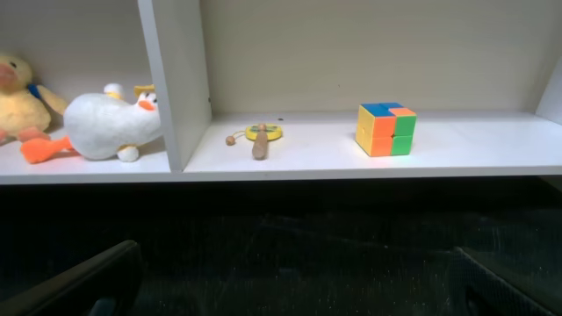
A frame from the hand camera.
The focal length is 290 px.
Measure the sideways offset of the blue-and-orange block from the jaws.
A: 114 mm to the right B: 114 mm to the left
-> A
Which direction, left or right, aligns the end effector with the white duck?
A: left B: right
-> A
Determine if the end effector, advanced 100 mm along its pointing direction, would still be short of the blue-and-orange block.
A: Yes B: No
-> A
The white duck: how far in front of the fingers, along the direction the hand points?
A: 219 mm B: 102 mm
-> A
